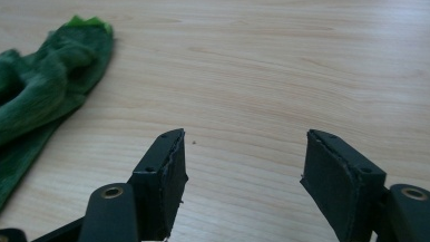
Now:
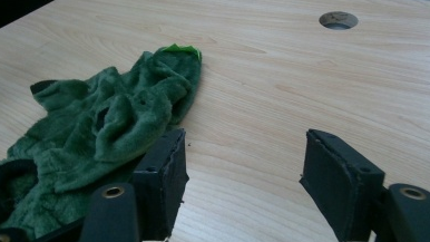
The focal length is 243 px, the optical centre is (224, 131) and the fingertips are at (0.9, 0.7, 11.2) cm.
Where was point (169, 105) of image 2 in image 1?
[61, 67]
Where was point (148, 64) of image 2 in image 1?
[52, 41]
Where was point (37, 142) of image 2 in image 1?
out of view
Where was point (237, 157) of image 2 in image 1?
[146, 116]
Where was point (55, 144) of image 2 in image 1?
out of view
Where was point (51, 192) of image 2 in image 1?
out of view
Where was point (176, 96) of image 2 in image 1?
[74, 61]
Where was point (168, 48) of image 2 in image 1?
[71, 22]
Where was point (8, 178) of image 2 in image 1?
out of view
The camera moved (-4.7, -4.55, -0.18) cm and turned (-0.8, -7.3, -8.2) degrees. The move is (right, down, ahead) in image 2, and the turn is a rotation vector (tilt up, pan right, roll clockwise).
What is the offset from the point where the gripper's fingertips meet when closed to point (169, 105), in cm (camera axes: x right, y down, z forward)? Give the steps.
In image 1: (61, 67)
Lens distortion: small
Corrected for the turn = (61, 67) rotated by (0.8, 7.3, 8.2) degrees = (112, 49)
Disparity in x = 112 − 169 = -57 px
Pixels from centre = 112 − 224 = -112 px
Depth = (focal length × move right − pixels from centre × move ahead) ÷ disparity = (243 × (-4.7) − (-112) × (-0.18)) ÷ (-57) = (-1142.1 − 20.16) ÷ (-57) = -1162.26 ÷ (-57) = 20.4 cm
Right of the camera = (x − centre x) × depth ÷ focal length = (169 − 224) × 20.4 ÷ 243 = -4.6 cm
Down from the camera = (y − centre y) × depth ÷ focal length = (105 − 131) × 20.4 ÷ 243 = -2.2 cm
Offset = (right, down, depth) − fingertips = (-4.6, -2.2, 20.4) − (0.9, 0.7, 11.2) = (-5.5, -2.9, 9.2) cm
Between the fingers? no
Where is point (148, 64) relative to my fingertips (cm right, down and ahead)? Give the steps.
In image 1: (52, 41)
Lens distortion: small
Corrected for the turn = (52, 41) rotated by (0.8, 7.3, 8.2) degrees = (107, 24)
Disparity in x = 107 − 148 = -41 px
Pixels from centre = 107 − 224 = -117 px
Depth = (focal length × move right − pixels from centre × move ahead) ÷ disparity = (243 × (-4.7) − (-117) × (-0.18)) ÷ (-41) = (-1142.1 − 21.06) ÷ (-41) = -1163.16 ÷ (-41) = 28.4 cm
Right of the camera = (x − centre x) × depth ÷ focal length = (148 − 224) × 28.4 ÷ 243 = -8.9 cm
Down from the camera = (y − centre y) × depth ÷ focal length = (64 − 131) × 28.4 ÷ 243 = -7.8 cm
Offset = (right, down, depth) − fingertips = (-8.9, -7.8, 28.4) − (0.9, 0.7, 11.2) = (-9.8, -8.5, 17.2) cm
Between the fingers? no
